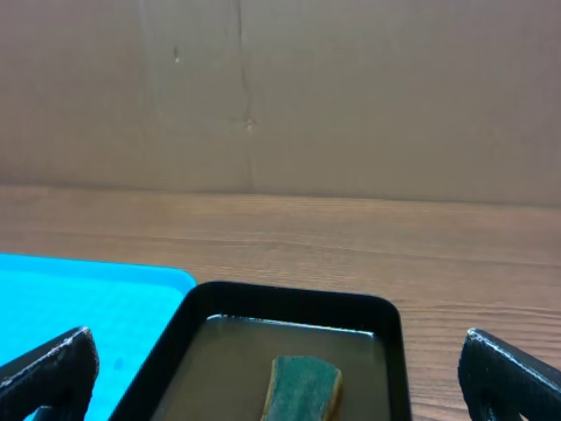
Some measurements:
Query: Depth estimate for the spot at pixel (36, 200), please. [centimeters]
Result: 65.8 cm
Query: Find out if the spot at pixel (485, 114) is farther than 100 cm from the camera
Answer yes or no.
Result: no
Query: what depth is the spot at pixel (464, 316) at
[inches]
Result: 14.6 in
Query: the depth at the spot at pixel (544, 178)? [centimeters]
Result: 56.7 cm
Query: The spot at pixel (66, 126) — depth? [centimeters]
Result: 66.0 cm
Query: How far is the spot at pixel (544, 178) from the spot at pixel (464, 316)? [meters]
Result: 0.328 m
